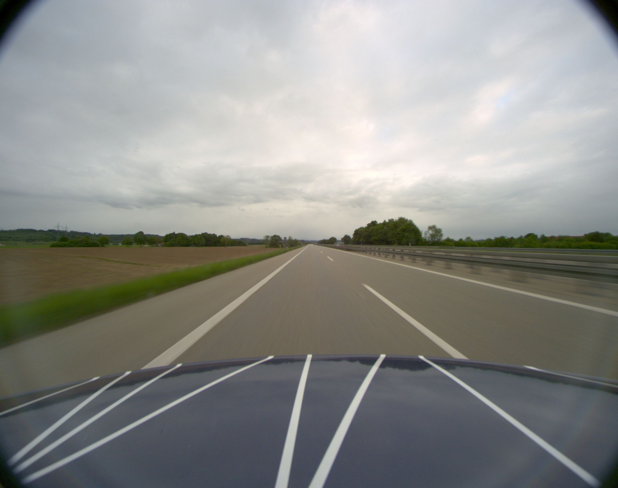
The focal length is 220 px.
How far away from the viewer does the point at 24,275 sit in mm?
24106

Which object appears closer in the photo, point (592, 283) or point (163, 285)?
point (592, 283)

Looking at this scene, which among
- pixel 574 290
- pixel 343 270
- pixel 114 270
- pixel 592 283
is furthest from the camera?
pixel 114 270

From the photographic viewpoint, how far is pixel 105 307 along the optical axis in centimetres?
561

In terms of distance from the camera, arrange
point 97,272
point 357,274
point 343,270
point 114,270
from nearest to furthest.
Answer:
1. point 357,274
2. point 343,270
3. point 97,272
4. point 114,270

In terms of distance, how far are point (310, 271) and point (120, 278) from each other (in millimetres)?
22505

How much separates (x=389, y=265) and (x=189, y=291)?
11846 millimetres

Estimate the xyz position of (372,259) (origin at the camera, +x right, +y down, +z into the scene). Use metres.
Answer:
(5.81, 1.22, 20.17)

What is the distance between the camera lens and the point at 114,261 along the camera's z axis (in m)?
43.0

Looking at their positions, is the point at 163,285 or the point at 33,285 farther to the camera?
the point at 33,285

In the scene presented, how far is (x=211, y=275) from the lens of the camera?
11414 millimetres

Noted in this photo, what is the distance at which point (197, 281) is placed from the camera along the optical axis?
9670 millimetres

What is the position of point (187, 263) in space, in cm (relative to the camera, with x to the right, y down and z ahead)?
(-2338, 322, 4124)

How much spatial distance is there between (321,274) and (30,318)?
378 inches

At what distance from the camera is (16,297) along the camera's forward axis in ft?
48.1

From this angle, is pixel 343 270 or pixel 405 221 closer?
pixel 343 270

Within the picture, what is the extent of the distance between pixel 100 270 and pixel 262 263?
80.0ft

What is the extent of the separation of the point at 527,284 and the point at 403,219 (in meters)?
67.6

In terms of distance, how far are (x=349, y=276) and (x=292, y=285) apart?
129 inches

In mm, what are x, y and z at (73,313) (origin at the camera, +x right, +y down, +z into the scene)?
(-5470, 1552, 5007)

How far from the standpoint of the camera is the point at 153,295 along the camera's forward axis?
7217 mm

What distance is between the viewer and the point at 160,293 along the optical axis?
24.5 feet

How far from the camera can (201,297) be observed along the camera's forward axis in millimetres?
7198
